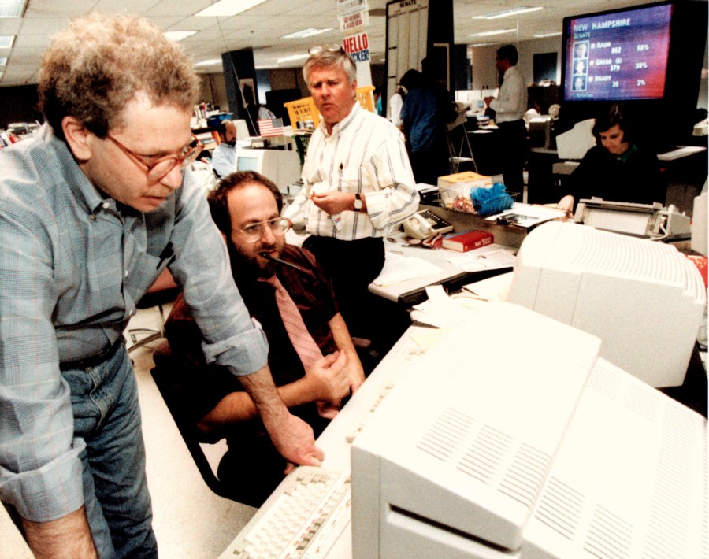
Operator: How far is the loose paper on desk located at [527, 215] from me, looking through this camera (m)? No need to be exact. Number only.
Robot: 1.9
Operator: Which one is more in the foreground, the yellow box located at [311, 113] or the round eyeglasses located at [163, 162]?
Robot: round eyeglasses
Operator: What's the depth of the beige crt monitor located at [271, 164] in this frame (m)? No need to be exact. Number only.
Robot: 2.8
